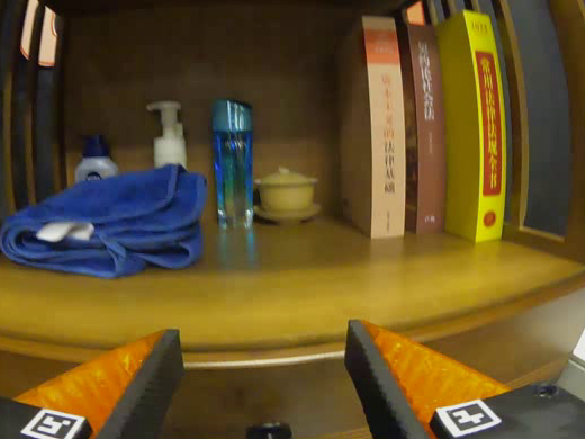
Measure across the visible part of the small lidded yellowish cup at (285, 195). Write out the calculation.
Real size: about 7.0 cm
Edge pixels: (259, 195), (314, 195)
Size in the image = 314 - 259 = 55 px
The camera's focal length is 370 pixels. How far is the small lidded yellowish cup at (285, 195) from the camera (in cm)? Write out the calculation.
Distance from the camera = focal length * real size / size in the image = 370 * 7.0 / 55 = 47.1 cm
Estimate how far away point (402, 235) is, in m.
0.38
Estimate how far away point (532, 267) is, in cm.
23.7
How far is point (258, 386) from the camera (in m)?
0.17
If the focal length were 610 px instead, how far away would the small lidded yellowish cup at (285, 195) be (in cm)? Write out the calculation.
Distance from the camera = focal length * real size / size in the image = 610 * 7.0 / 55 = 77.6 cm
